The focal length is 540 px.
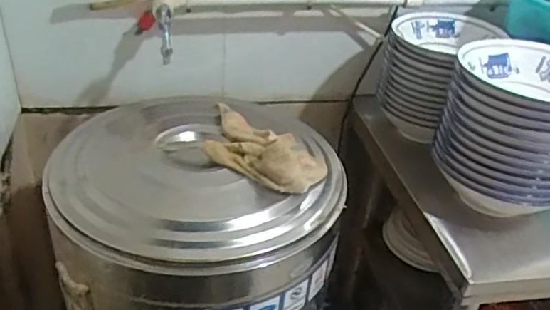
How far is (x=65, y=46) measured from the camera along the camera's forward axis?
110.3 cm

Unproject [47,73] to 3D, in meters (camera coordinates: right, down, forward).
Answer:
(-0.509, -0.182, 1.203)

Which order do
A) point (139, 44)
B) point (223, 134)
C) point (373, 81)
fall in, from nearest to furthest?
point (223, 134), point (139, 44), point (373, 81)

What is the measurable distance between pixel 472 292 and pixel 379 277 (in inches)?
19.78

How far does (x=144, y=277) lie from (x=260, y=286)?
161 millimetres

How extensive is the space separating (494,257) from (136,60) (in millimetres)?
734

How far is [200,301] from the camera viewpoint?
0.726 meters

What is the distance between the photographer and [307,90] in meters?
1.263

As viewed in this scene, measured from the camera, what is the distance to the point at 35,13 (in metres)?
1.008

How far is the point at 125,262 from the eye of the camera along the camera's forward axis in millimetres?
698

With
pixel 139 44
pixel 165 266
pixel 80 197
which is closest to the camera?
pixel 165 266

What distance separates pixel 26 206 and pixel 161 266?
53.3 centimetres

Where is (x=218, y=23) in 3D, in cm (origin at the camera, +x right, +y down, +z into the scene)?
(-11.0, -25.5, 106.8)

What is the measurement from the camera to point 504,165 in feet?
2.790

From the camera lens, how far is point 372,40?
121.9cm

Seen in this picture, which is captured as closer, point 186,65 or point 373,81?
point 186,65

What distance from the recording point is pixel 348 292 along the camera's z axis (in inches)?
58.83

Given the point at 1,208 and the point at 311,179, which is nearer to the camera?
the point at 311,179

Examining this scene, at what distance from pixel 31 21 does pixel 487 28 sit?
91.8 centimetres

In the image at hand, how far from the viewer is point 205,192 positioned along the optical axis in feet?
2.578

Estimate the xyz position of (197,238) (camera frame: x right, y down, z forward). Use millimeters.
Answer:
(-105, 113, 725)

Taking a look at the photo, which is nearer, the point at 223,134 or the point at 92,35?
the point at 223,134

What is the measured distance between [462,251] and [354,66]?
55.0 centimetres
